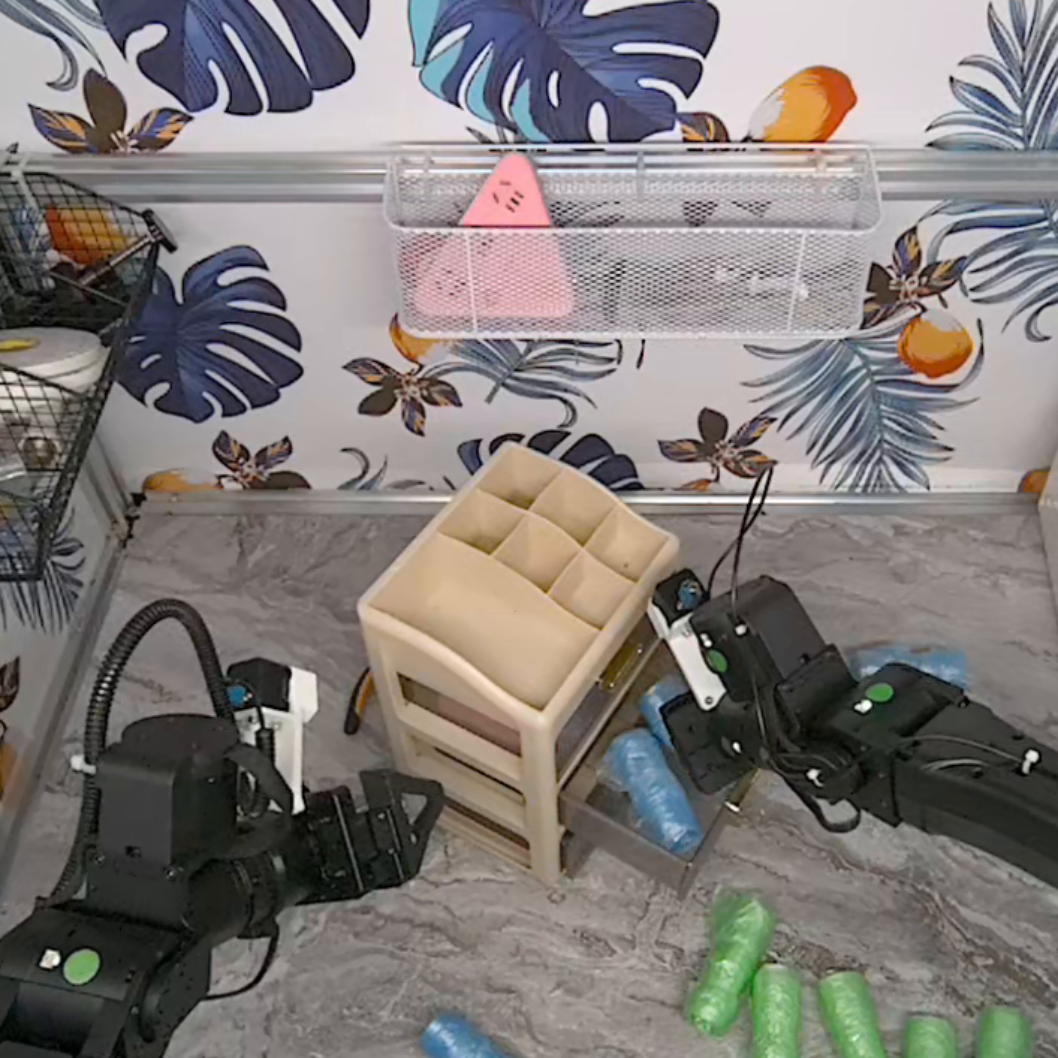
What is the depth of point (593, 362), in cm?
115.6
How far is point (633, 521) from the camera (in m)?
0.87
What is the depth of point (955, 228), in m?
1.02
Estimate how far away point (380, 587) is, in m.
0.79
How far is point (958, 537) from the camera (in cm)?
121.5
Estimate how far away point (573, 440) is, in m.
1.24
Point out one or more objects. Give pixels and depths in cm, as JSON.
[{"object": "white wire shelf basket", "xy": [660, 241], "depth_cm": 105.2}, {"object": "pink triangle sponge", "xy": [499, 265], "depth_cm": 90.0}, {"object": "white bowl in basket", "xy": [20, 377], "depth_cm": 80.9}]
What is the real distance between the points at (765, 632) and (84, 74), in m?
0.73
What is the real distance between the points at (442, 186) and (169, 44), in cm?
23.3
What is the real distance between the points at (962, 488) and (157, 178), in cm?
88.8
